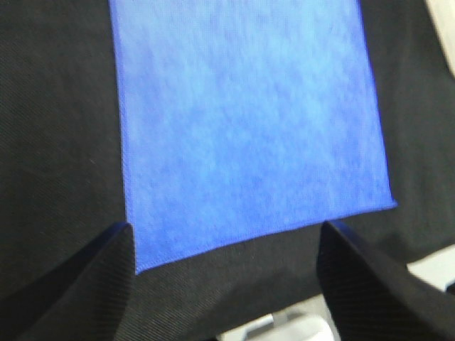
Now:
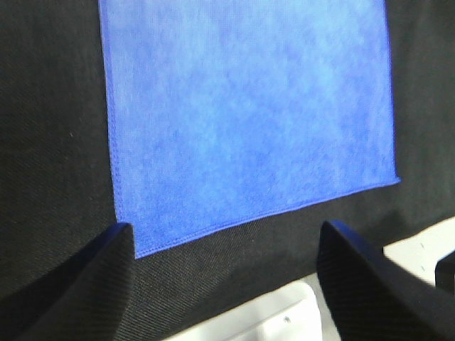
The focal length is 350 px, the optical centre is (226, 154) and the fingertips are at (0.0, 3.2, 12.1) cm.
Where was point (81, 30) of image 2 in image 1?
[101, 77]
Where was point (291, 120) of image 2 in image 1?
[284, 148]
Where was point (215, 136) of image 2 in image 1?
[214, 162]
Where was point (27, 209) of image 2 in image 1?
[54, 222]
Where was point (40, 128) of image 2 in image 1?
[67, 156]
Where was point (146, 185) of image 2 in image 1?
[153, 204]
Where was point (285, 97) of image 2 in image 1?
[277, 128]
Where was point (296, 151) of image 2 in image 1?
[290, 176]
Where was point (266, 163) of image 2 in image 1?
[262, 186]
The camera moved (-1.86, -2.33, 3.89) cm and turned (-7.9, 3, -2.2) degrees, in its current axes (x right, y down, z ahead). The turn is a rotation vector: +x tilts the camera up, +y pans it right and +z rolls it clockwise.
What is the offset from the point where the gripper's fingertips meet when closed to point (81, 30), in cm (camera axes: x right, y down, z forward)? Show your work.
In image 1: (101, 77)
Lens distortion: small
Corrected for the turn = (101, 77) rotated by (7.9, -3, 2.2) degrees = (78, 17)
Parallax in y = 17 - 30 = -13 px
Pixels from centre = 17 - 154 = -137 px
Depth = (focal length × move down - pixels from centre × move ahead) / parallax = (350 × (-2.33) - (-137) × 3.89) / (-13) = (-815.5 - (-532.93)) / (-13) = -282.57 / (-13) = 21.7 cm
Right of the camera = (x - centre x) × depth / focal length = (81 - 226) × 21.7 / 350 = -9.0 cm
Down from the camera = (y - centre y) × depth / focal length = (30 - 154) × 21.7 / 350 = -7.7 cm
Offset = (right, down, depth) - fingertips = (-9.0, -7.7, 21.7) - (0.0, 3.2, 12.1) = (-9.0, -10.9, 9.6) cm
Would the fingertips close on that exact spot? no
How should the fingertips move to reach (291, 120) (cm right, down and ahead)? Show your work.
In image 1: (284, 148)
Lens distortion: small
Corrected for the turn = (284, 148) rotated by (7.9, -3, 2.2) degrees = (267, 101)
Parallax in x = 267 - 291 = -24 px
Pixels from centre = 267 - 226 = 41 px
Depth = (focal length × move right - pixels from centre × move ahead) / parallax = (350 × (-1.86) - 41 × 3.89) / (-24) = (-651 - 159.49) / (-24) = -810.49 / (-24) = 33.8 cm
Right of the camera = (x - centre x) × depth / focal length = (291 - 226) × 33.8 / 350 = 6.3 cm
Down from the camera = (y - centre y) × depth / focal length = (120 - 154) × 33.8 / 350 = -3.3 cm
Offset = (right, down, depth) - fingertips = (6.3, -3.3, 33.8) - (0.0, 3.2, 12.1) = (6.3, -6.5, 21.7) cm
Would the fingertips close on that exact spot? no
